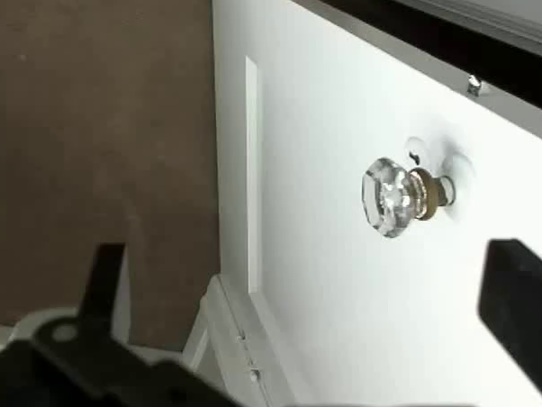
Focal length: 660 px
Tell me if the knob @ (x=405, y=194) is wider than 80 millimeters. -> nope
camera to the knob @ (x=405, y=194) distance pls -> 445 millimeters
